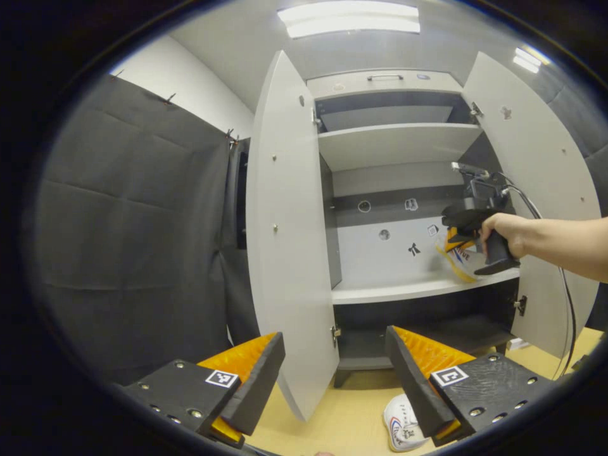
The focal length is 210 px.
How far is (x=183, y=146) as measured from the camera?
952mm

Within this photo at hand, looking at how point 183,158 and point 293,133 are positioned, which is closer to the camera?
point 293,133

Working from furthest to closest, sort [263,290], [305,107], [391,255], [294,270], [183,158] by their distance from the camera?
[183,158] → [391,255] → [305,107] → [294,270] → [263,290]

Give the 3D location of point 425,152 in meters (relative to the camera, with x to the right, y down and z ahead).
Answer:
(0.397, -0.291, 0.545)

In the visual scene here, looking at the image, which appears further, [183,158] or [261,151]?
[183,158]

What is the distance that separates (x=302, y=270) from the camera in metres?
0.29

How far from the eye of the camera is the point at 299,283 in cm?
26.9

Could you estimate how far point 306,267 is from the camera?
0.30 metres

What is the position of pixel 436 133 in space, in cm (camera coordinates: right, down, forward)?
(36.8, -31.5, 43.4)

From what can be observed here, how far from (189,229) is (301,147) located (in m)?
0.69

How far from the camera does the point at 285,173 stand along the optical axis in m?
0.28

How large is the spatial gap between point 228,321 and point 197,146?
1.09 meters

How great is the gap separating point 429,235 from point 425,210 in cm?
9.8

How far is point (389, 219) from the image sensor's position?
2.022 feet

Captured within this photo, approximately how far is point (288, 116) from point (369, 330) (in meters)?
0.67

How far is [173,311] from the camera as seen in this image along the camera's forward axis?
0.70 m

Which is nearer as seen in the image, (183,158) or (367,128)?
(367,128)

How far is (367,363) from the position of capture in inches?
13.43

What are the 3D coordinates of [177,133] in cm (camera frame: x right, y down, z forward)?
(-79.6, -63.2, 91.8)

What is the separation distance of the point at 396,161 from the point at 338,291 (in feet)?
1.74

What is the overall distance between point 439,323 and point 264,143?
0.68 meters

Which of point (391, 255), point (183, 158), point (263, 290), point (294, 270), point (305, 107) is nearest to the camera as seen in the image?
point (263, 290)

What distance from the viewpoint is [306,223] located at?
0.34m
